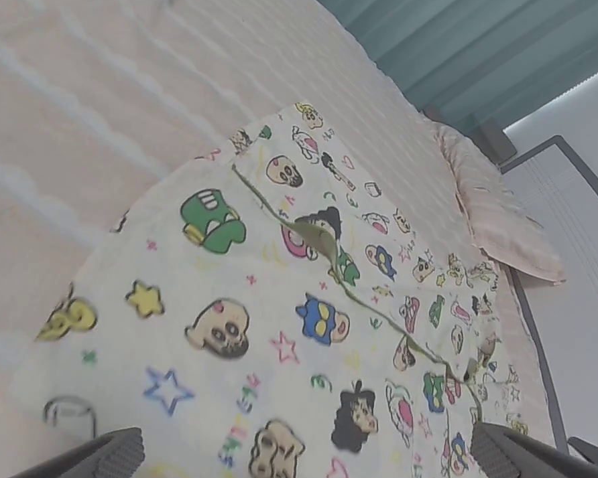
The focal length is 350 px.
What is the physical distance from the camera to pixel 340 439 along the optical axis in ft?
0.734

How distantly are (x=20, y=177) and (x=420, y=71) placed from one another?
169.6 centimetres

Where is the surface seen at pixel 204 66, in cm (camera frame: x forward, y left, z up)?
(34.8, 10.1, 18.6)

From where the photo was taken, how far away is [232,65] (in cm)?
39.1

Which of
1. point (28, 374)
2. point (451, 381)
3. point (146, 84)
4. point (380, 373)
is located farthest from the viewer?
point (451, 381)

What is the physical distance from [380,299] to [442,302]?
0.177 metres

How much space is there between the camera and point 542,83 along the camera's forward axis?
143.3 cm

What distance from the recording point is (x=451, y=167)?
1.085 m

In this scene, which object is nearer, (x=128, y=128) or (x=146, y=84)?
(x=128, y=128)

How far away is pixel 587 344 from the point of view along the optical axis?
0.760 m

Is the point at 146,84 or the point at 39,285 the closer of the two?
the point at 39,285

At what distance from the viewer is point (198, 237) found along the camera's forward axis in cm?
23.2

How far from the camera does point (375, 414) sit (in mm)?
263

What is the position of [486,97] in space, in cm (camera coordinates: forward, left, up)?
(155.0, -93.0, 72.2)

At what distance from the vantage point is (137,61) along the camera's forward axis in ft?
0.903

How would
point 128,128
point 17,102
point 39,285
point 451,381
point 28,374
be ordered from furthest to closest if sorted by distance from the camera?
1. point 451,381
2. point 128,128
3. point 17,102
4. point 39,285
5. point 28,374

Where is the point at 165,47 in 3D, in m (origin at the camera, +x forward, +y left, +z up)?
(0.313, 0.133, 0.193)

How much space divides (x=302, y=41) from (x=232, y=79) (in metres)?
0.372

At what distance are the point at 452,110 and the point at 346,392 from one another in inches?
68.79

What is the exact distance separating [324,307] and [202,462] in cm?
15.7

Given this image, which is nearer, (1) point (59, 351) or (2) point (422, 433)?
(1) point (59, 351)

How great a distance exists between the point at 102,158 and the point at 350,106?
544 mm

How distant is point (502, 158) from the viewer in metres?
1.448
